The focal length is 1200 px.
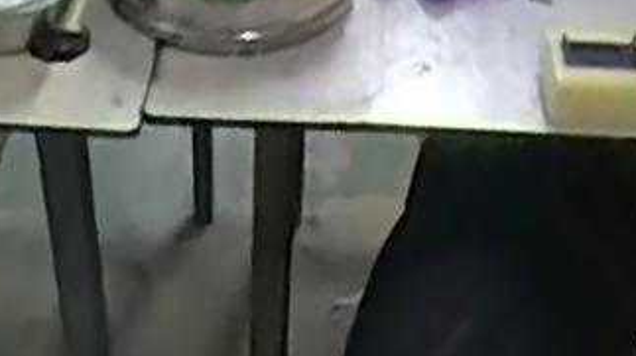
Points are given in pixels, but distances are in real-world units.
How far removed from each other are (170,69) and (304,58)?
7.4cm

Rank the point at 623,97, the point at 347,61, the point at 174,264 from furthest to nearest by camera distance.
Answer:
the point at 174,264, the point at 347,61, the point at 623,97

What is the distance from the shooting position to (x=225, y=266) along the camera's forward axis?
5.155ft

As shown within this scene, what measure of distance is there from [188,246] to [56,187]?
2.748 feet

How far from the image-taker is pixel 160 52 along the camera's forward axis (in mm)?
627

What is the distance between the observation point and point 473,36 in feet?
2.151

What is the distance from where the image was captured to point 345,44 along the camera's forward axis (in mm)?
658

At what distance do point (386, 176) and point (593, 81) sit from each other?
1.139 metres

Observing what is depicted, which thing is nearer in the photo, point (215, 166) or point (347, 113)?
point (347, 113)

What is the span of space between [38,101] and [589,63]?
271 mm

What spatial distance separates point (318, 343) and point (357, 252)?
14.7 centimetres

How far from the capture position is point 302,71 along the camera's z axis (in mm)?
641

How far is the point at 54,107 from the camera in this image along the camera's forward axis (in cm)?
60.0

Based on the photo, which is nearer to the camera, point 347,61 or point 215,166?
point 347,61

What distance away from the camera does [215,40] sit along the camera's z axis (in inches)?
24.83

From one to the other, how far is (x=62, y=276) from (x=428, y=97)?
331mm

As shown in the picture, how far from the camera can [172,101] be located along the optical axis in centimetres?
60.1

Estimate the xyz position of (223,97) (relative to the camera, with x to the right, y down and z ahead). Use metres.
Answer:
(-0.048, -0.041, 0.609)

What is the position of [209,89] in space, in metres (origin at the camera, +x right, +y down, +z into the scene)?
(-0.055, -0.045, 0.607)

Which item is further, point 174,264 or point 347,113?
point 174,264

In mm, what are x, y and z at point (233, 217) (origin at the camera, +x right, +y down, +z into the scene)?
(-117, 54, 1656)

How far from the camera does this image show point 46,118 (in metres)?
0.597

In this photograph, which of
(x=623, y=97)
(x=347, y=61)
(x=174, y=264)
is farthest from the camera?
(x=174, y=264)
